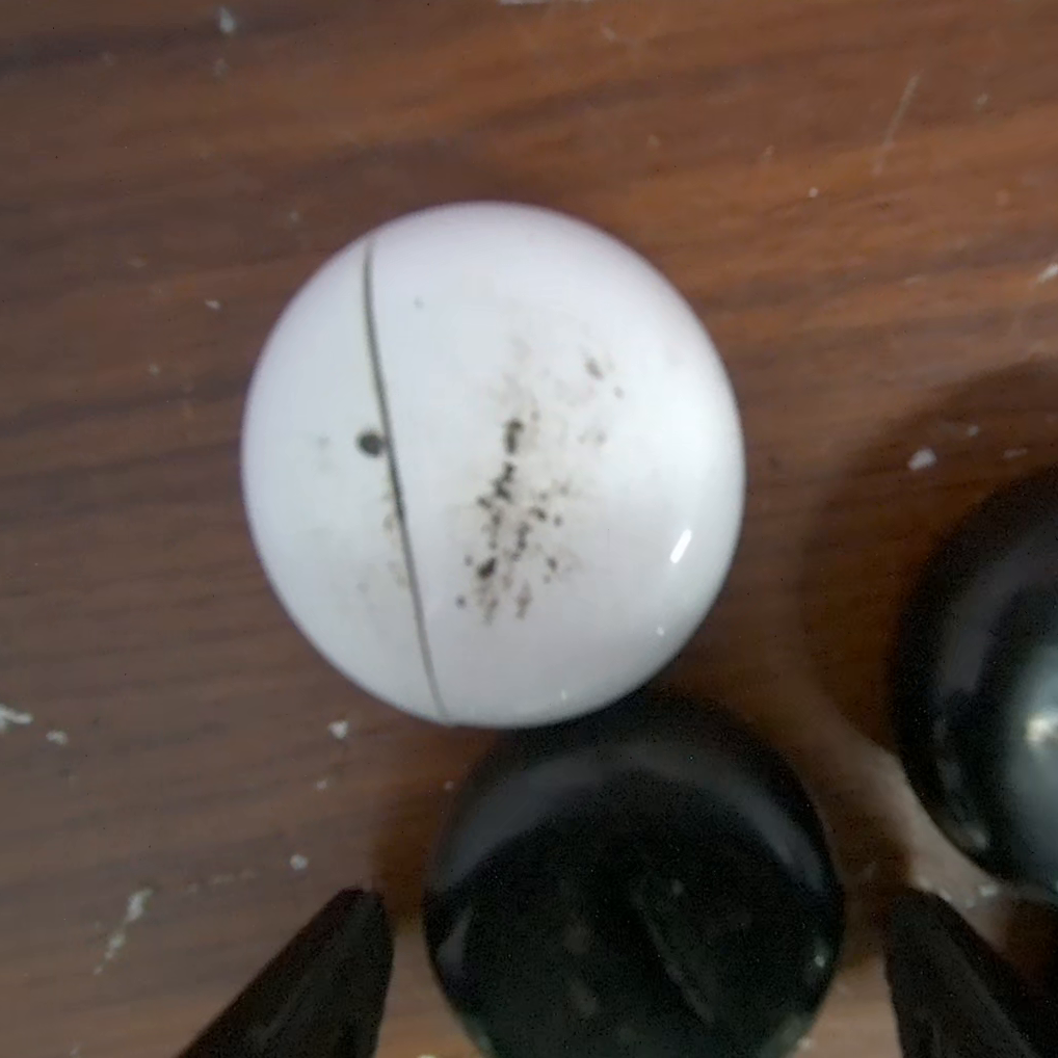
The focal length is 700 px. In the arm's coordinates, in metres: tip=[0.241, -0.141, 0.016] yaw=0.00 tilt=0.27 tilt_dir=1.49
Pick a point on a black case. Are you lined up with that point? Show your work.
Black case: at (632, 870)
Spot straight below the gripper: (629, 893)
Gap right in the picture ≈ 0.000 m
Gap up in the picture ≈ 0.017 m
Picture right, in the arm's axes = (cos(yaw), sin(yaw)) = (cos(0.00), sin(0.00)) = (1.000, 0.000)
Picture up, in the arm's axes = (-sin(yaw), cos(yaw)) = (0.000, 1.000)
Move = gap right * picture right + gap up * picture up = 0.000 * (1.000, 0.000) + 0.017 * (0.000, 1.000) = (0.000, 0.017) m
Target = tip + move = (0.241, -0.141) + (0.000, 0.017) = (0.241, -0.124) m
Distance to move = sqrt(0.000^2 + 0.017^2) = 0.017 m
Lined up (within 0.02 m)? 0.017 < 0.02, so yes
